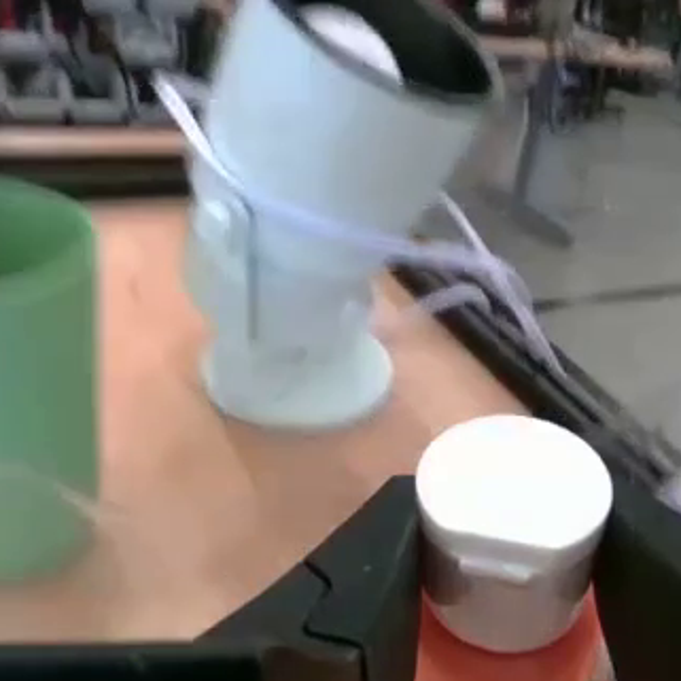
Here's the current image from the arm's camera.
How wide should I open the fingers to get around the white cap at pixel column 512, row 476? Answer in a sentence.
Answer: Width-wise, the white cap at pixel column 512, row 476 comes in at 2.2 centimeters.
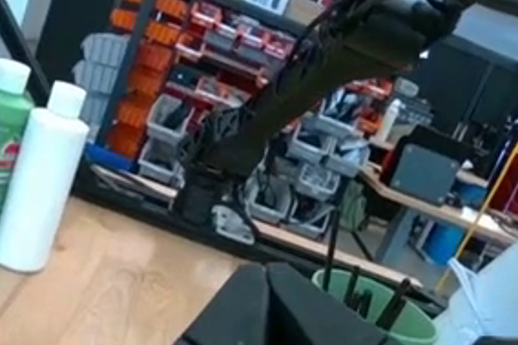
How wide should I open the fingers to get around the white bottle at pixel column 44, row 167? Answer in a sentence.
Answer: Width-wise, the white bottle at pixel column 44, row 167 comes in at 4.5 centimeters.
